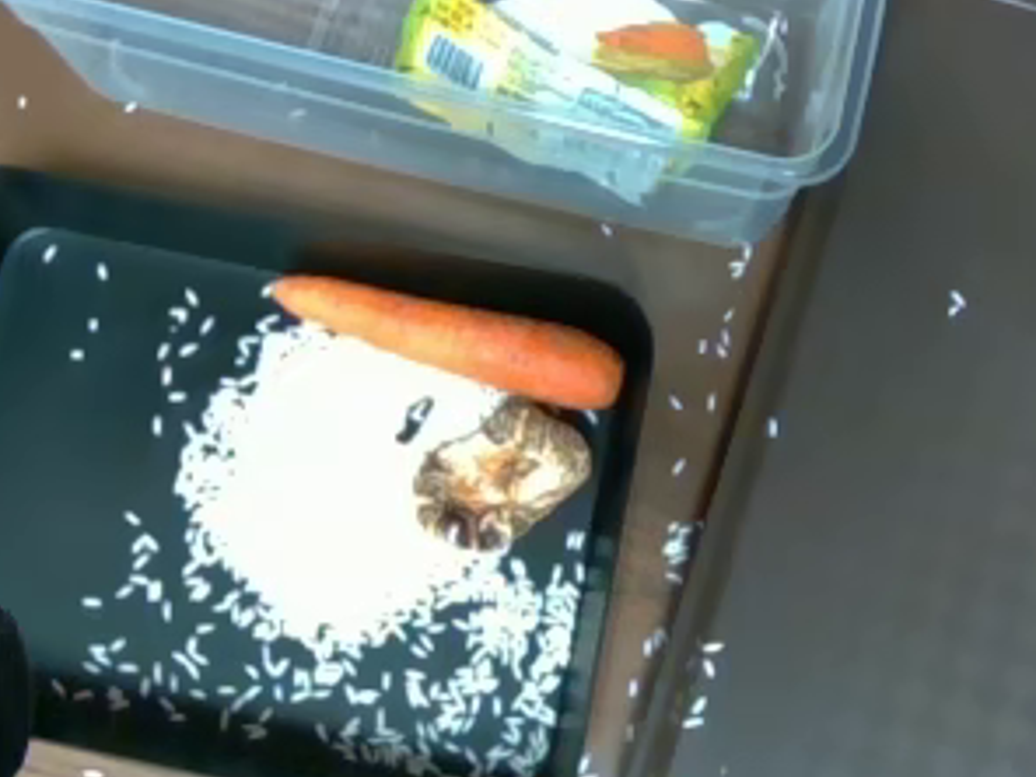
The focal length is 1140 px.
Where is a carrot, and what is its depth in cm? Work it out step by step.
Position in the image: (537, 358)
Edges: (288, 309), (620, 378)
Apparent size = √((620 - 288)² + (378 - 309)²) = 339 px
True size ≈ 12.8 cm
Distance from the camera = focal length × true size / apparent size = 1140 × 12.8 / 339 = 43.0 cm
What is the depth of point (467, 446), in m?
0.41
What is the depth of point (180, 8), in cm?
48.9
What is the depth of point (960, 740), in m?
0.39
